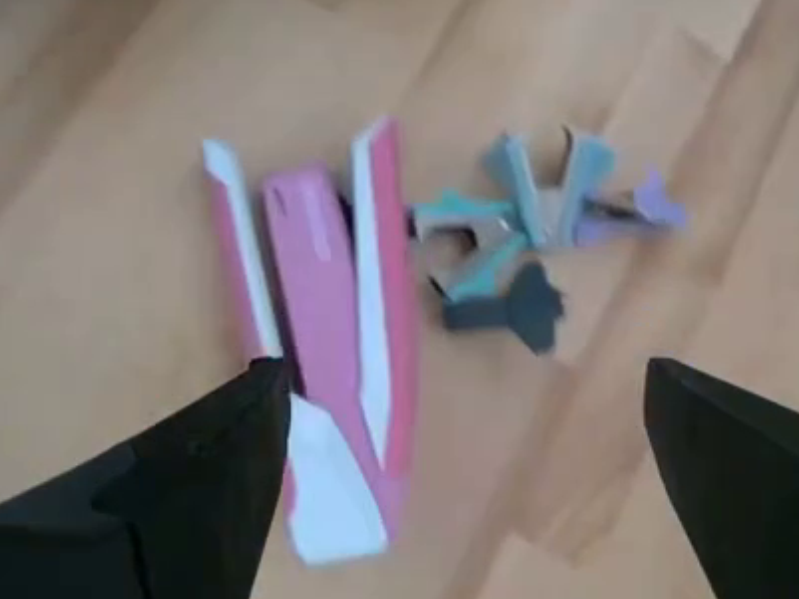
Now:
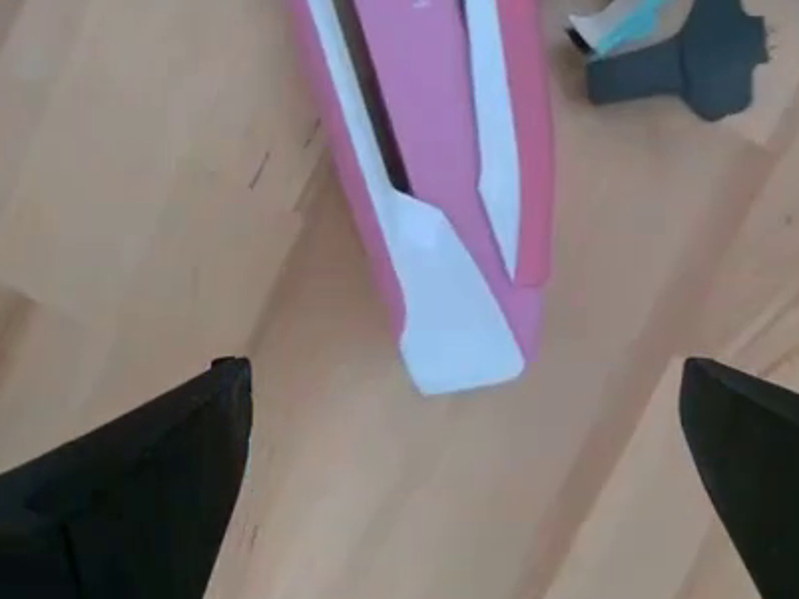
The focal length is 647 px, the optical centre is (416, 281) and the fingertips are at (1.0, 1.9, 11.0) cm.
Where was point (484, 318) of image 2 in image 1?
[358, 500]
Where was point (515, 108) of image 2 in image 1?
[389, 337]
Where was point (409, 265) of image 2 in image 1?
[302, 456]
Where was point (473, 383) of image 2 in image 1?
[346, 553]
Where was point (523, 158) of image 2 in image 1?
[393, 374]
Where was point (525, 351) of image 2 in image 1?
[388, 528]
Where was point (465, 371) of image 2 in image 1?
[340, 543]
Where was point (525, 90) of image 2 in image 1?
[397, 323]
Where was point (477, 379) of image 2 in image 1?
[349, 550]
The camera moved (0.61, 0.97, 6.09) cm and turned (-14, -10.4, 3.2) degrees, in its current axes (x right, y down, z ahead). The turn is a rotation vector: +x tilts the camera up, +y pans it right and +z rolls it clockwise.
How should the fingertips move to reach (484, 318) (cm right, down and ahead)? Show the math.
Same point in image 1: (358, 500)
Lens distortion: small
Corrected for the turn = (358, 500) rotated by (14, 10.4, -3.2) degrees = (484, 334)
Disparity in y = 334 - 318 = 16 px
Pixels from centre = 334 - 281 = 53 px
Depth = (focal length * move down - pixels from centre * move ahead) / disparity = (647 * 0.97 - 53 * 6.09) / 16 = (627.59 - 322.77) / 16 = 304.82 / 16 = 19.1 cm
Right of the camera = (x - centre x) * depth / focal length = (484 - 416) * 19.1 / 647 = 2.0 cm
Down from the camera = (y - centre y) * depth / focal length = (318 - 281) * 19.1 / 647 = 1.1 cm
From the fingertips = (right, down, depth) - fingertips = (2.0, 1.1, 19.1) - (1.0, 1.9, 11.0) = (1.0, -0.8, 8.1) cm
Between the fingers? no
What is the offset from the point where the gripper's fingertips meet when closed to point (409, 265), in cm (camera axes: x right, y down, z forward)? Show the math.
Same point in image 1: (302, 456)
Lens distortion: small
Corrected for the turn = (302, 456) rotated by (14, 10.4, -3.2) degrees = (428, 295)
Disparity in y = 295 - 265 = 30 px
Pixels from centre = 295 - 281 = 14 px
Depth = (focal length * move down - pixels from centre * move ahead) / disparity = (647 * 0.97 - 14 * 6.09) / 30 = (627.59 - 85.26) / 30 = 542.33 / 30 = 18.1 cm
Right of the camera = (x - centre x) * depth / focal length = (409 - 416) * 18.1 / 647 = -0.2 cm
Down from the camera = (y - centre y) * depth / focal length = (265 - 281) * 18.1 / 647 = -0.4 cm
From the fingertips = (right, down, depth) - fingertips = (-0.2, -0.4, 18.1) - (1.0, 1.9, 11.0) = (-1.2, -2.3, 7.1) cm
Between the fingers? no
